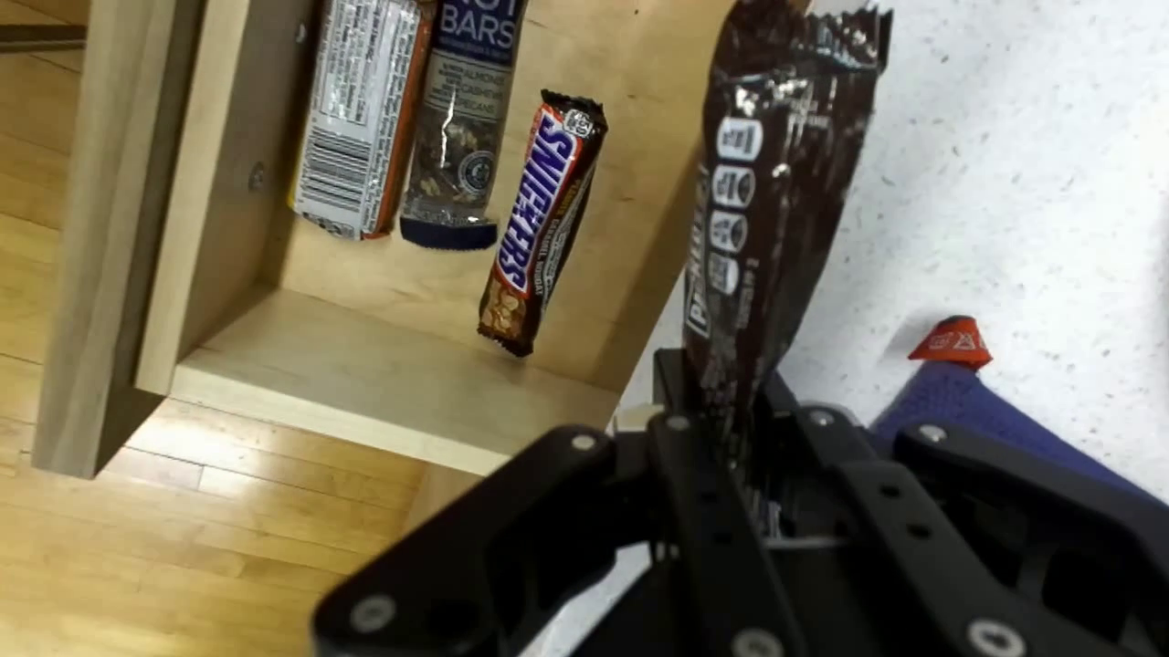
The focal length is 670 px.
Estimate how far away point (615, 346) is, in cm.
36.4
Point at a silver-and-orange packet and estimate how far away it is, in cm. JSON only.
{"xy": [356, 119], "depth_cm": 27.6}
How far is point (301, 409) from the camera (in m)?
0.26
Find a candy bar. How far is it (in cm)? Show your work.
Position in the image: (545, 224)
Opposite edges: (505, 349), (579, 96)
Apparent size = sqrt((579 - 505)**2 + (349 - 96)**2) = 264 px
Physical size ~ 12.3 cm
Depth = focal length * physical size / apparent size = 670 * 12.3 / 264 = 31.2 cm
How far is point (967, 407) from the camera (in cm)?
20.6
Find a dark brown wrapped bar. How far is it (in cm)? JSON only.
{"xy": [776, 192], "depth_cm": 11.3}
